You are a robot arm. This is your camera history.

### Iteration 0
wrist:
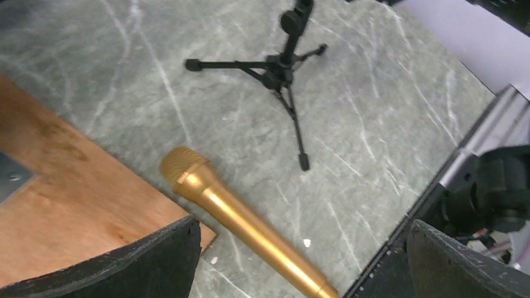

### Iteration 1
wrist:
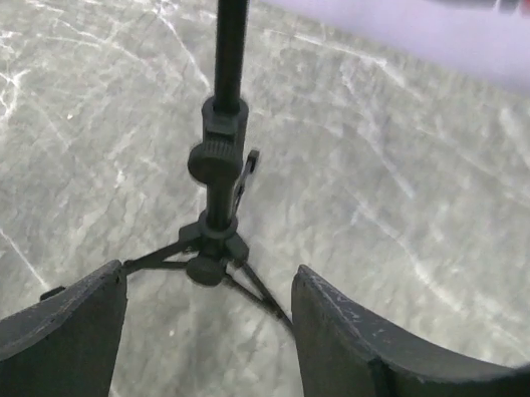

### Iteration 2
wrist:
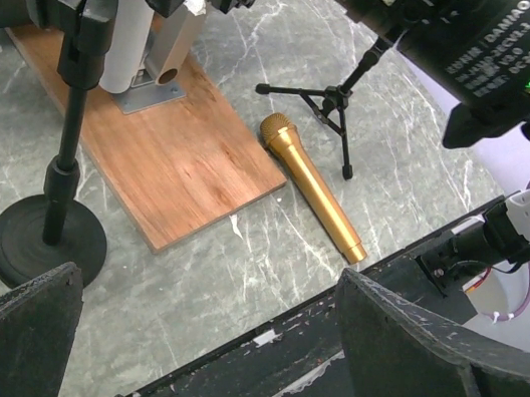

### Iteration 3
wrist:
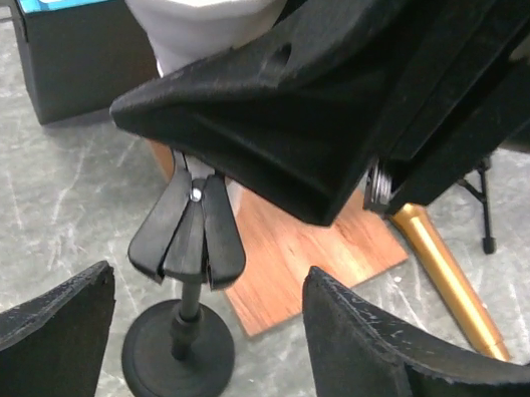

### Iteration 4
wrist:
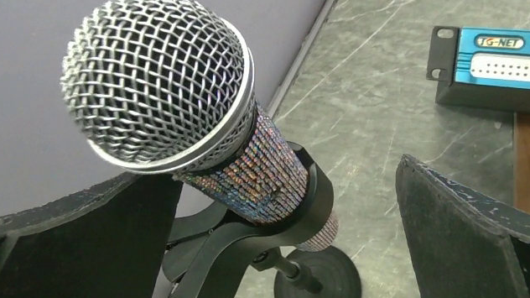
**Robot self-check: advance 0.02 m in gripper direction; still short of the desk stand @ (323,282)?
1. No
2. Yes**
2

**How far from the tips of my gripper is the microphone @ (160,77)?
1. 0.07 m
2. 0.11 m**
1

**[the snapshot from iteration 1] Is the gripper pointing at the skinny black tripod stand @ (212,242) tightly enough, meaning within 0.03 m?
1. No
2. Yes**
1

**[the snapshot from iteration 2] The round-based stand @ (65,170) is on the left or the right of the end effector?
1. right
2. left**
2

